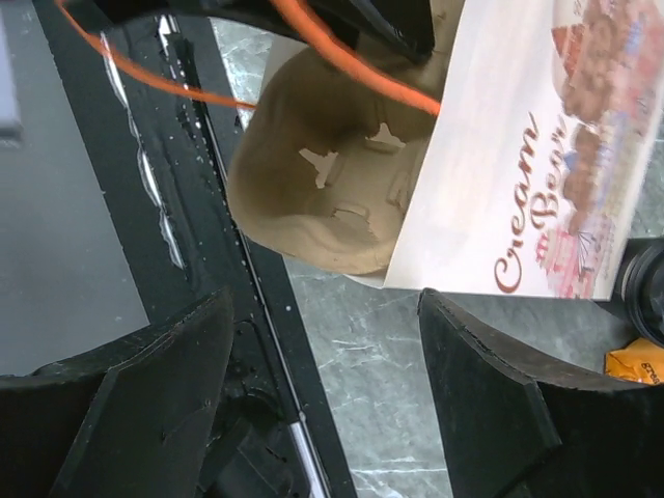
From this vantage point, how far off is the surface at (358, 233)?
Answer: 18.5 cm
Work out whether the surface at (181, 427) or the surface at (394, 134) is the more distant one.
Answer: The surface at (394, 134)
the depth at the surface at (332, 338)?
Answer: 41.4 cm
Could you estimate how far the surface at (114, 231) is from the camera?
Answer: 40.9 cm
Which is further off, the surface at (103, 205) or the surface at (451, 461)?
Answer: The surface at (103, 205)
